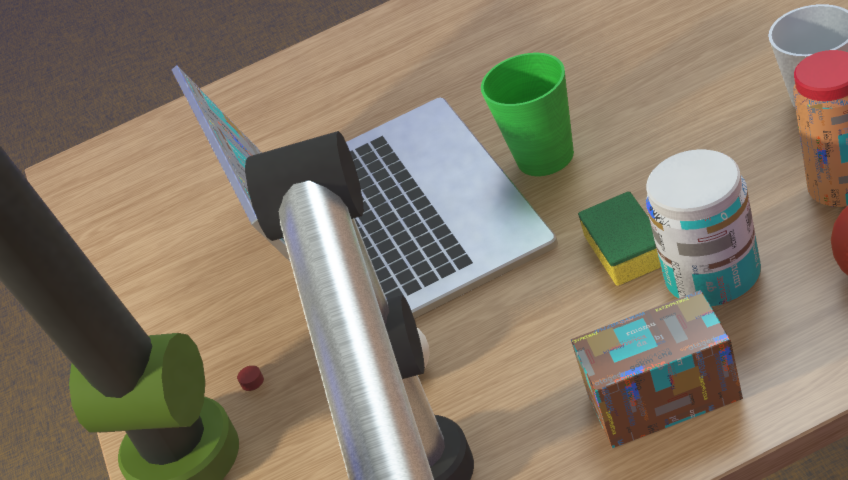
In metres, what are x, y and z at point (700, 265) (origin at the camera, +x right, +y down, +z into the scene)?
(0.244, 0.023, 1.285)

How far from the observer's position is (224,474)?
4.374 ft

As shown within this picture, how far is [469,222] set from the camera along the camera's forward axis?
1.490 m

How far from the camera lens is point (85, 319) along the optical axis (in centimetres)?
118.2

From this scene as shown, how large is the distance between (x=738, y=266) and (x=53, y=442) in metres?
1.484

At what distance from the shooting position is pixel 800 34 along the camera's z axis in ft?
4.889

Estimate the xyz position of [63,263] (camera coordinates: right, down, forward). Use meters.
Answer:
(-0.283, 0.018, 1.144)

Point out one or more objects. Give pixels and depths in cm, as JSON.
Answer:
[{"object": "jar", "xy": [703, 226], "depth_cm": 125.5}, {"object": "laptop", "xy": [413, 201], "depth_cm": 154.0}]

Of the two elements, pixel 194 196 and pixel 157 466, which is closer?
pixel 157 466

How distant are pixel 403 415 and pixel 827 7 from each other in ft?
2.569

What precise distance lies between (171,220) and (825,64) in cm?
75.0

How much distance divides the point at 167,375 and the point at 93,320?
9.8 cm

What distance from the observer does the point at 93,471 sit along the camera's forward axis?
235.4 cm

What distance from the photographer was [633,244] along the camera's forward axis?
1368 millimetres

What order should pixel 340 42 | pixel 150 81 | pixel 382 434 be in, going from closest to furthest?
pixel 382 434
pixel 340 42
pixel 150 81

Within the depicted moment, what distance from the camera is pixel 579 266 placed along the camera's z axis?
1.414 meters

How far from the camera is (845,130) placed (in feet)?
4.284

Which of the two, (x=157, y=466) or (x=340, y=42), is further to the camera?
(x=340, y=42)
